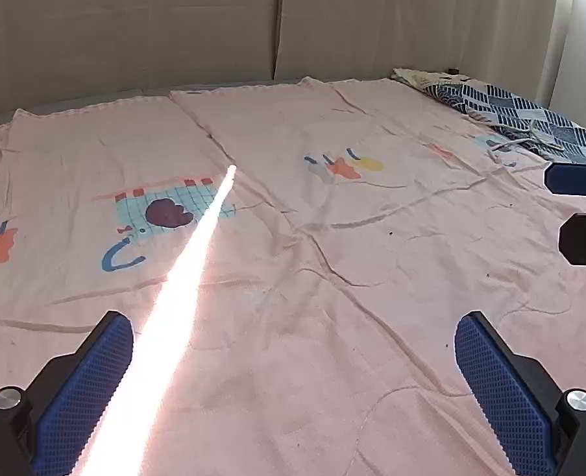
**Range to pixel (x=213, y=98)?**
70.2cm

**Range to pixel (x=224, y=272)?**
32.4cm

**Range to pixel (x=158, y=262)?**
32.8cm

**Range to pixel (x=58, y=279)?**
29.4cm

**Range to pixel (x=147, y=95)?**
70.4cm

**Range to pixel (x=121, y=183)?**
42.9cm

